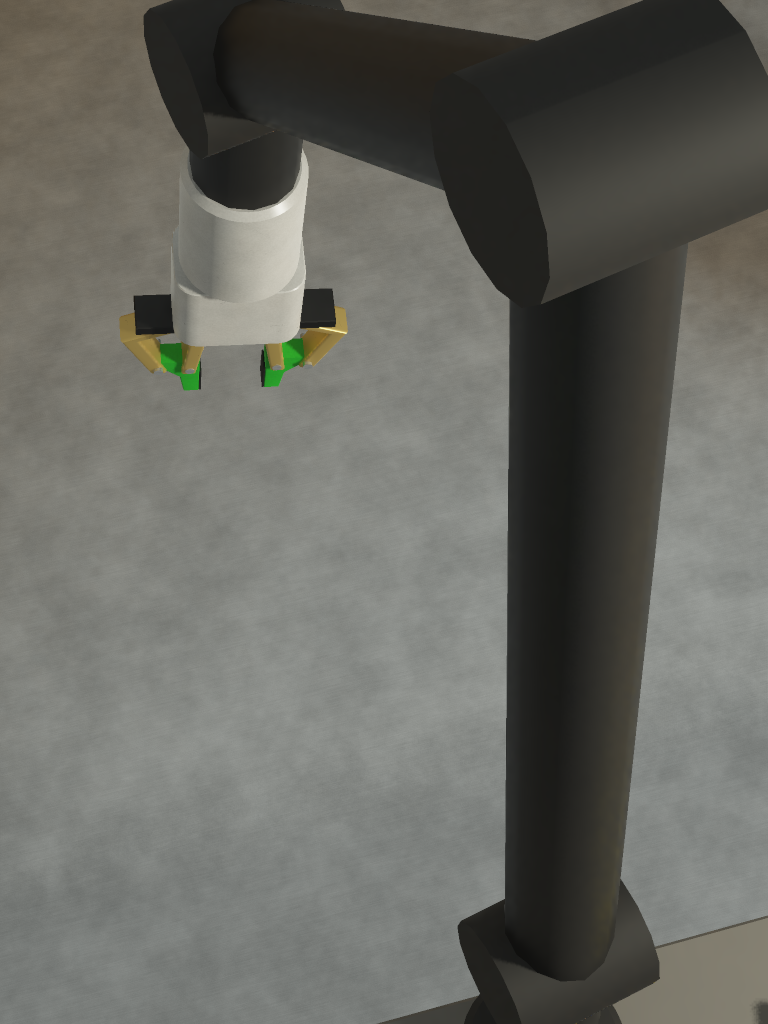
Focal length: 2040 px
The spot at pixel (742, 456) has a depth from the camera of 213 cm.
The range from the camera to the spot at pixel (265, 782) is 193 cm.
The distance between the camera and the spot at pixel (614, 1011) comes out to 97 cm.
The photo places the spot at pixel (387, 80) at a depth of 58 cm.
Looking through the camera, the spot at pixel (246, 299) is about 90 cm away.
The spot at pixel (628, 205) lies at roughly 47 cm from the camera.
